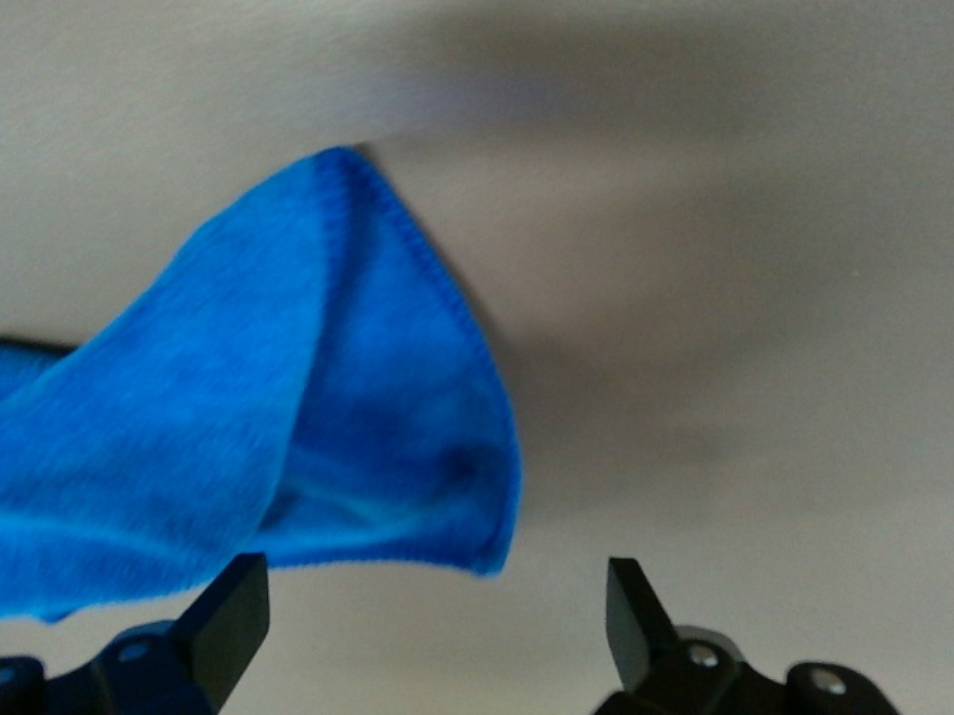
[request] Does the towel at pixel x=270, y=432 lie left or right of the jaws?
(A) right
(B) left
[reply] (B)
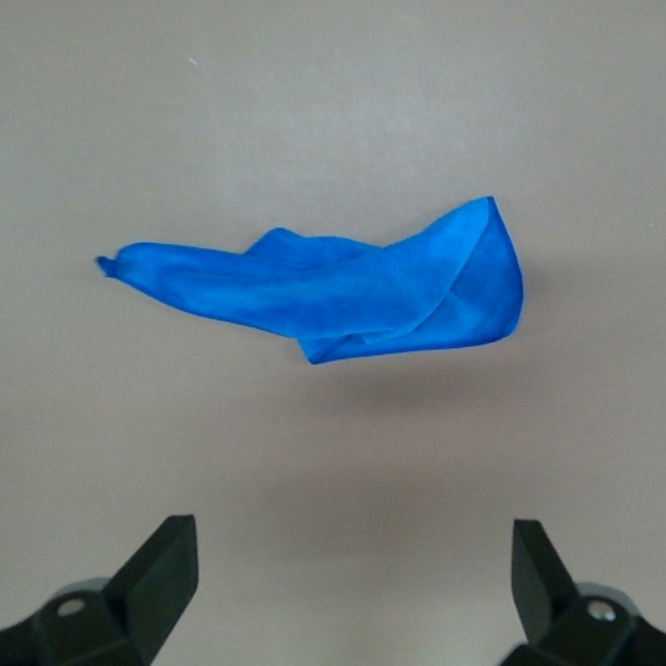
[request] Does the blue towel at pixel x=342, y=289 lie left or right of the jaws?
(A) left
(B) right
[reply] (A)
